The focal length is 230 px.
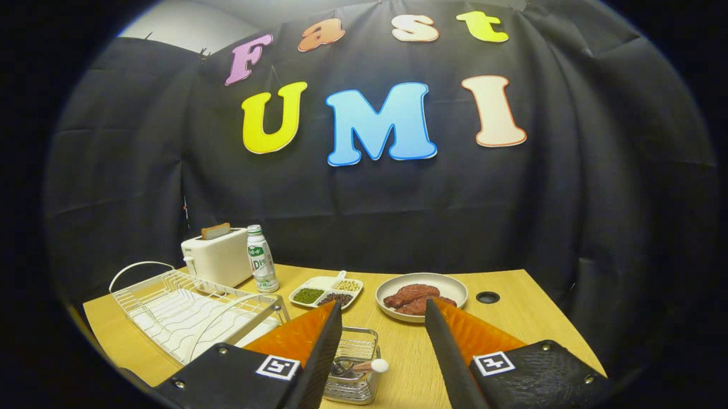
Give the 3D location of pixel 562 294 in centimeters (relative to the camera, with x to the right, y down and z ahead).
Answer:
(69.4, 36.3, 53.6)

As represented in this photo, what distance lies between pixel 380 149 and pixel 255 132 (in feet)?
1.686

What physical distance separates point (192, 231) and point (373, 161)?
0.969m

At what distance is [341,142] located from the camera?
733mm

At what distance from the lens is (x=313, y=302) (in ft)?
1.524

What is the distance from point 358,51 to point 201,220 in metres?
1.066

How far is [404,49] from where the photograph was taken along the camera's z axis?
655mm

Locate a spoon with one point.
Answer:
(370, 366)

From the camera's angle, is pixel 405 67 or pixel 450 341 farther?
pixel 405 67

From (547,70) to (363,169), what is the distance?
0.808 meters

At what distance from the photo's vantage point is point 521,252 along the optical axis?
0.600 m

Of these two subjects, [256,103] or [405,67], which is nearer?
[405,67]

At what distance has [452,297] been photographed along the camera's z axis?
1.446 feet

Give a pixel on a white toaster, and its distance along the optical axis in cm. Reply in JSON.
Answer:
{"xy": [216, 255], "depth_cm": 49.8}

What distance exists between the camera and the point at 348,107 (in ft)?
2.361

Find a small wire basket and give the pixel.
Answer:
[359, 340]

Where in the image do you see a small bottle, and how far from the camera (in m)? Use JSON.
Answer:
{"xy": [261, 259], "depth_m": 0.521}

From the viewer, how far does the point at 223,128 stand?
2.794 ft

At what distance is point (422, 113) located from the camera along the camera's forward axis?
661mm

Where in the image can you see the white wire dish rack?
(172, 307)

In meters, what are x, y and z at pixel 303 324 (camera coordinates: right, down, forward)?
(-0.035, 0.075, 0.109)
